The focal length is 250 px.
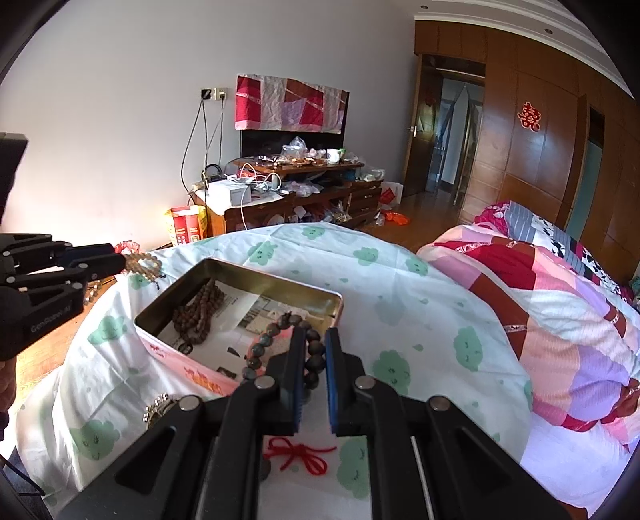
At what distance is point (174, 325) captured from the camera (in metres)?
0.26

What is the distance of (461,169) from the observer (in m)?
3.63

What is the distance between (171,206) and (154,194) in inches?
5.71

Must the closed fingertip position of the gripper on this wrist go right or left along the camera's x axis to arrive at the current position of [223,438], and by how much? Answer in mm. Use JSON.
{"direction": "left", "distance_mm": 24}

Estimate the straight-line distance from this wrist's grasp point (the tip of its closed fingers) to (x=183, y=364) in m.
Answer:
0.14

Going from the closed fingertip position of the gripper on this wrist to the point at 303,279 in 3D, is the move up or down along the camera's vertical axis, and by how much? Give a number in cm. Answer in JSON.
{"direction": "up", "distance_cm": 2.7}

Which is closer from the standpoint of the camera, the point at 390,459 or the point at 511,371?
the point at 390,459

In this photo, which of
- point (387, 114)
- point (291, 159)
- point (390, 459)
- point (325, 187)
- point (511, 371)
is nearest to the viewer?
point (390, 459)

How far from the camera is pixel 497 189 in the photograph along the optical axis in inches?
80.39

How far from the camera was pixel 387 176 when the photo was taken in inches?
103.34

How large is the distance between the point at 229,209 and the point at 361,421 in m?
1.16

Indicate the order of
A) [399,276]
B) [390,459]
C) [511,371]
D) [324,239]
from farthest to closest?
[324,239] > [399,276] > [511,371] > [390,459]

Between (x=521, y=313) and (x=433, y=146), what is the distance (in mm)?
3670

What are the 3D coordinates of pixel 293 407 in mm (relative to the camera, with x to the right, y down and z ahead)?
(-6, 42, 69)

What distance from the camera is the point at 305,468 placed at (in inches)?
5.97

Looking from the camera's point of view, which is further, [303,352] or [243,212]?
[243,212]

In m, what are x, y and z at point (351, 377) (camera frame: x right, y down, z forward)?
(0.014, 0.037, 0.082)

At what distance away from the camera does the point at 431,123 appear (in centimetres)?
273.5

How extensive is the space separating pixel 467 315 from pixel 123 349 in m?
0.45

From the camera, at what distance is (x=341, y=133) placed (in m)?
1.70

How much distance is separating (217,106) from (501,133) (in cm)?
272.2

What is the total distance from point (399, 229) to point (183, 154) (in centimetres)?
182.6

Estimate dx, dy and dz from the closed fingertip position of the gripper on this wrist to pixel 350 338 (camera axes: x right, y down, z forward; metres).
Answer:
(0.043, 0.041, 0.151)

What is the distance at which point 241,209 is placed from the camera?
1.11 meters

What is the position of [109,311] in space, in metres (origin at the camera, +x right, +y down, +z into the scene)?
(-0.271, 0.052, 0.241)

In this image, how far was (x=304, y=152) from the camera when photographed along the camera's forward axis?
136.4cm

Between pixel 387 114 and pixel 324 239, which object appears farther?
pixel 387 114
